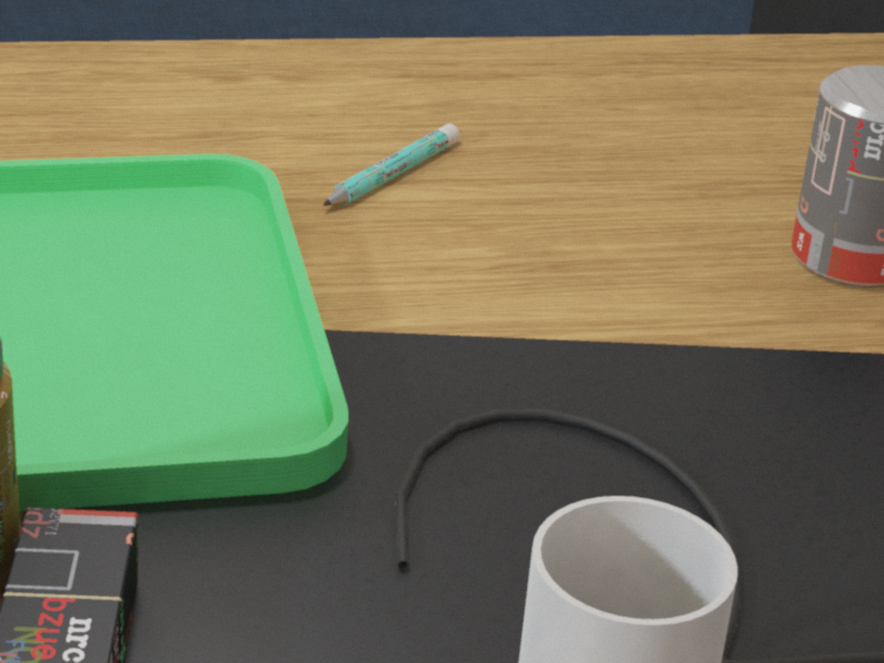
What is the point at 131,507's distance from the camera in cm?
92.0

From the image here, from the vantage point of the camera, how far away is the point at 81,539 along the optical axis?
0.84 meters

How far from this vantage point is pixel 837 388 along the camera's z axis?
1.05 metres

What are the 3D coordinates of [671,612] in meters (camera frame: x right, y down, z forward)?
(0.091, 0.112, 0.789)

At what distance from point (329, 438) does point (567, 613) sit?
0.25m

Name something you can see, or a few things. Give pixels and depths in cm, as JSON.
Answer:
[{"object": "marker", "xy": [393, 166], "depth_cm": 121.2}]

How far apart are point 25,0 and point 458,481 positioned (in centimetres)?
242.5

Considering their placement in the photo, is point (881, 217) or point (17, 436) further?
point (881, 217)

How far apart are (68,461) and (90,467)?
3.6 centimetres

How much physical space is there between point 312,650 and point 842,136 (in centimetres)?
45.2

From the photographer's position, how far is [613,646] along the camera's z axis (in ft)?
2.35

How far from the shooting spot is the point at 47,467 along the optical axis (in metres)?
0.91

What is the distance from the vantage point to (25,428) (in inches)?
37.89

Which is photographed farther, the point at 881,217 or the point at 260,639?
the point at 881,217

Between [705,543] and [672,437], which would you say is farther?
[672,437]

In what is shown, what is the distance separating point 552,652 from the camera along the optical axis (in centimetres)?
73.3

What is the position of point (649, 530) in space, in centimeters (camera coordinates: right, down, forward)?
(8.1, 7.8, 77.6)

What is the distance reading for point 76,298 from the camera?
1067 mm
